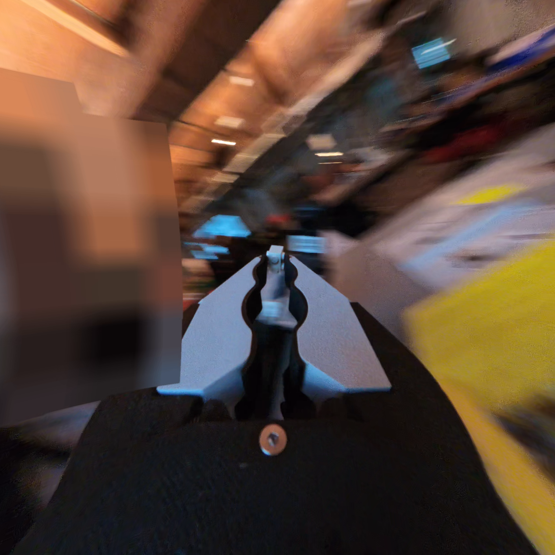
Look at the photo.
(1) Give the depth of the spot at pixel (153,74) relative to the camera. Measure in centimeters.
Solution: 260.1
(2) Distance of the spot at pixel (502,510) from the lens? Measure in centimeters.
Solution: 4.4
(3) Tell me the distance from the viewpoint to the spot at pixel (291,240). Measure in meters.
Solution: 0.348
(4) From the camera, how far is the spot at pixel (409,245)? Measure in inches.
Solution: 18.7
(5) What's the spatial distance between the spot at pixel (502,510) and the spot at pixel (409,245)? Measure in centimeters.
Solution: 50.0
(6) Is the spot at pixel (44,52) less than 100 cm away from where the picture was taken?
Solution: No.
